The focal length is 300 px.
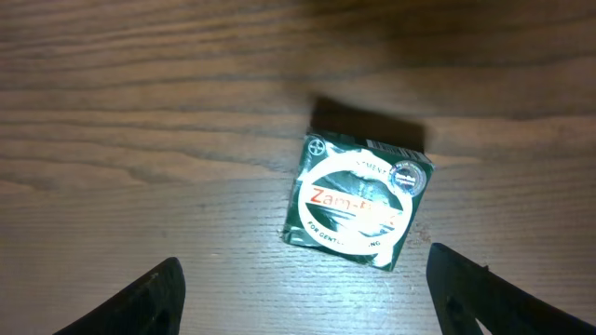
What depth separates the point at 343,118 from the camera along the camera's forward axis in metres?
0.17

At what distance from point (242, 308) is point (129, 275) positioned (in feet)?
0.29

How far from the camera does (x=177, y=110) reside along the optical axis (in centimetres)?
18.0

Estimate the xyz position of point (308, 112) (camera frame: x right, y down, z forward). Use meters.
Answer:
(0.007, -0.030, 0.167)

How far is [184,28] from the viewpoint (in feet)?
0.55

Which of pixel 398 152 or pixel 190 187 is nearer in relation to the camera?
pixel 398 152

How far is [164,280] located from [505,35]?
174mm

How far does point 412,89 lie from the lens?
0.15 m

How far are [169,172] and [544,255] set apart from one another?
22.5cm

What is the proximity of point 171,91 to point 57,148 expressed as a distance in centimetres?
9.7

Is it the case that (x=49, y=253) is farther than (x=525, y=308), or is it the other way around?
(x=49, y=253)

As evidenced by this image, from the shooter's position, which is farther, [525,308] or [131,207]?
[131,207]

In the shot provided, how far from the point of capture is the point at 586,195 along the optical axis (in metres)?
0.15

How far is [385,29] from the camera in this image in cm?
14.9

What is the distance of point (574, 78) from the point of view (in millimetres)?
141

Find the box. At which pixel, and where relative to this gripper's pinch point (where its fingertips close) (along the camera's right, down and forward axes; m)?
(358, 204), offset (0.031, -0.016, 0.052)

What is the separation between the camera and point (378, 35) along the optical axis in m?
0.15

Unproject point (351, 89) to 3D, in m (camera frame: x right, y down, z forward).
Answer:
(0.030, -0.040, 0.160)
